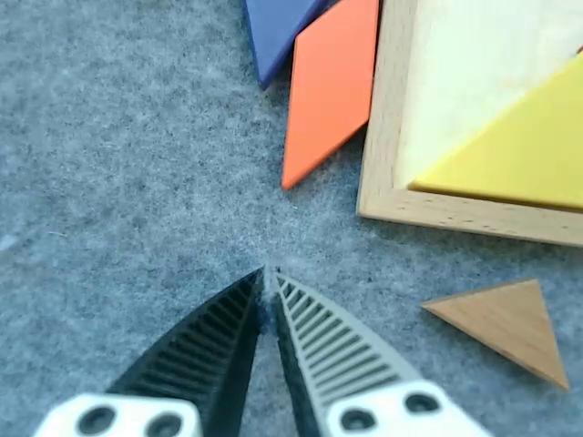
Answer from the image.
**Estimate how far from the lens the orange parallelogram located at x=332, y=86 is.**
about 12.4 centimetres

**Can you tell me which is farther away, the wooden triangle located at x=501, y=319 or the spot at x=49, y=73?**
the spot at x=49, y=73

**In this picture, how far from the camera is the spot at x=210, y=106?**
about 13.5 centimetres

**Work out how far the spot at x=422, y=154 is from the camera's viewpoint.**
about 12.8 centimetres

**Tell me the distance from the camera to the spot at x=47, y=166.**
about 13.7 centimetres

**I want to know how far the orange parallelogram located at x=332, y=86 is from the wooden triangle located at x=501, y=319.**
about 8.3 centimetres

**Estimate the camera's range to the spot at x=538, y=228.**
about 11.8 centimetres

**Let me know the depth of the spot at x=102, y=218.**
about 13.5 centimetres

